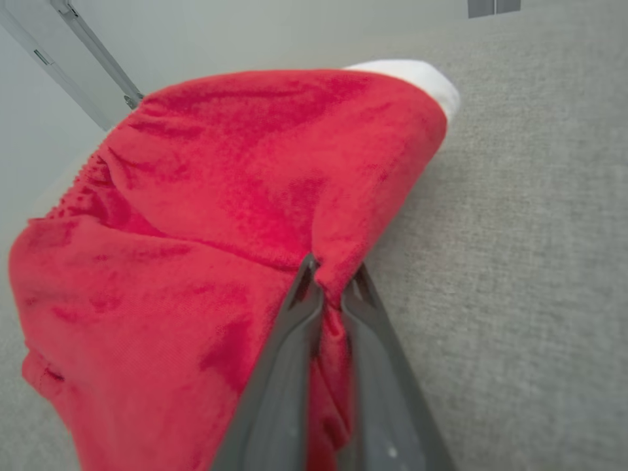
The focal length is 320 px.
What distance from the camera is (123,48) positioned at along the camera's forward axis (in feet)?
2.909

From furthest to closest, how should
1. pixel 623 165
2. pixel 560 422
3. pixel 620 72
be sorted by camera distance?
pixel 620 72, pixel 623 165, pixel 560 422

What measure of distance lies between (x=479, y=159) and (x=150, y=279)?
0.137 metres

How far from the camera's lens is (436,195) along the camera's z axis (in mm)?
125

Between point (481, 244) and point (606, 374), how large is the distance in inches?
1.83

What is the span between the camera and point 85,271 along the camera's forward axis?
0.428ft

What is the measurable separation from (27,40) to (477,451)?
99.6 cm

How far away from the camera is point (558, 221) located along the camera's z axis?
0.100 m

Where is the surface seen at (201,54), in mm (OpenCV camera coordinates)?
(-272, -440, 786)

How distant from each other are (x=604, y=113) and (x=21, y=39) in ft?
3.177

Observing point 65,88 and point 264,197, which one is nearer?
point 264,197

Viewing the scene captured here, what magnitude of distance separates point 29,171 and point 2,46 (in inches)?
9.70

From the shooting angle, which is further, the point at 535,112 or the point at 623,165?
the point at 535,112

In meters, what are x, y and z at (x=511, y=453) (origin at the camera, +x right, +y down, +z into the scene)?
(0.046, 0.051, 0.073)

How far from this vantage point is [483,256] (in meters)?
0.103

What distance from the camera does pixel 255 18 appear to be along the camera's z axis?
0.644 meters

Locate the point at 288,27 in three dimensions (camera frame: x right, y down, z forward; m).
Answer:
(-0.049, -0.406, 0.628)

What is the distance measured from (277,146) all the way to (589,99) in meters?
0.128

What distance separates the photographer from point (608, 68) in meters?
0.134

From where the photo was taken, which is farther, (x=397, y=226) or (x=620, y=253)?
(x=397, y=226)

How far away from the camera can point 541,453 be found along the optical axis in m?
0.070

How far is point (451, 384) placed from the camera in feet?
0.281

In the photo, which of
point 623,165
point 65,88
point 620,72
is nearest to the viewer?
point 623,165
